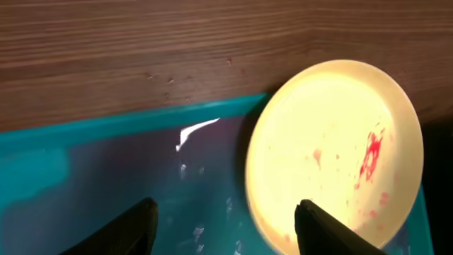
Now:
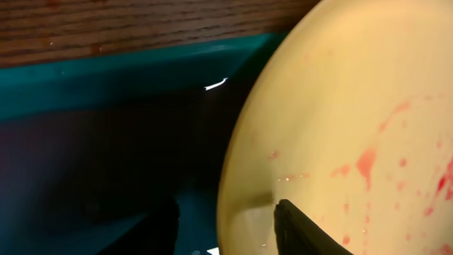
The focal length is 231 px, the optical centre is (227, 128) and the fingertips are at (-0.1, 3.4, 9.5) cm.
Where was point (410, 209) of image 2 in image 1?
[345, 184]
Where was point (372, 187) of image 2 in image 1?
[322, 169]
